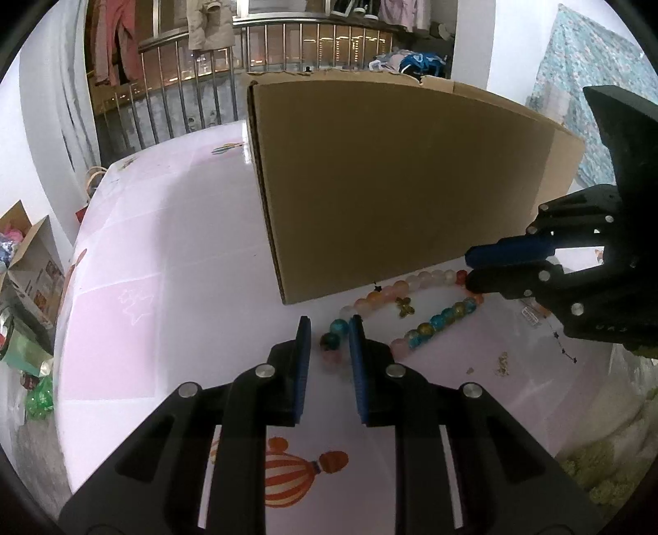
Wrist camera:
The range from the camera to the point at <149, 303> is 0.137 m.
From the look of it, the point at <348, 131> is 0.080 m from the camera.
The image puts the point at <185, 74> at a depth of 1.373 m.
The point at <185, 74> and the point at <310, 380> are 2.341 m apart.
The camera sees the point at <119, 208> at a depth of 0.224 m.
Looking through the camera, the point at <310, 380> is about 0.113 m away.
Looking through the camera, the point at <299, 454> is about 0.087 m away.
The straight-line distance between the point at <348, 131> and the point at <149, 303> is 0.159 m.
